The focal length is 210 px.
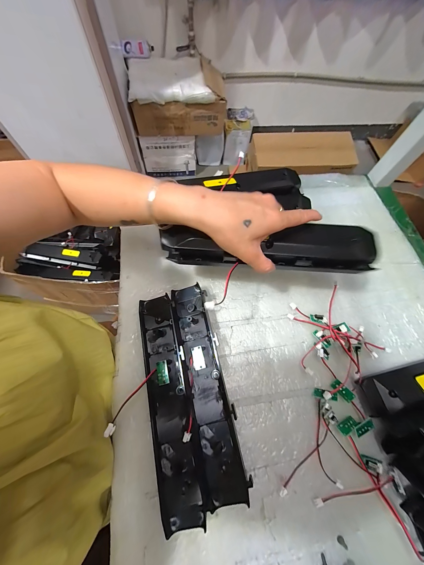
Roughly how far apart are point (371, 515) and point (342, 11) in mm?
1780

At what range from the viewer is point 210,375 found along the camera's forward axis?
0.303 meters

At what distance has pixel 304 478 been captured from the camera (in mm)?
264

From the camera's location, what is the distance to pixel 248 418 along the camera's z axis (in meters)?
0.288

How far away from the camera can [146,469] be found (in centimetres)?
26.4

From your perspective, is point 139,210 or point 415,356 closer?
point 139,210

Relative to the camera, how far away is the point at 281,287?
0.366 m

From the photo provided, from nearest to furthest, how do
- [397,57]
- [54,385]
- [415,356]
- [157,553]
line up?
1. [54,385]
2. [157,553]
3. [415,356]
4. [397,57]

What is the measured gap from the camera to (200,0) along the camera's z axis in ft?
3.059

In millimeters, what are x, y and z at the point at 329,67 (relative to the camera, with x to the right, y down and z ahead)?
(720, -1317, 1298)

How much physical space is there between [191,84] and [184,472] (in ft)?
4.892

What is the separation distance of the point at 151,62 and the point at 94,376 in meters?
1.543

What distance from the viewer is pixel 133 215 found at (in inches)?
9.69

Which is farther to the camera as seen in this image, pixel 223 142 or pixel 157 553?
pixel 223 142

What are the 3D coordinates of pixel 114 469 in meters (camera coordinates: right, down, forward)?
(-0.121, 0.230, 0.261)

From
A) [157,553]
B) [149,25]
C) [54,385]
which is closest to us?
[54,385]

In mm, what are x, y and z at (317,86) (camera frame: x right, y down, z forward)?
(611, -1129, 1224)

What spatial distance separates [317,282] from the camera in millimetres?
368

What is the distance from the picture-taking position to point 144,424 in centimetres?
28.0

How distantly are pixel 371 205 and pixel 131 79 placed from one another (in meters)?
1.319

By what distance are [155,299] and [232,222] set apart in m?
0.185

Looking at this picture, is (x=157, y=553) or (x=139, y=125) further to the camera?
(x=139, y=125)

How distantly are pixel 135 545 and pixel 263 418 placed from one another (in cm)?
19.7
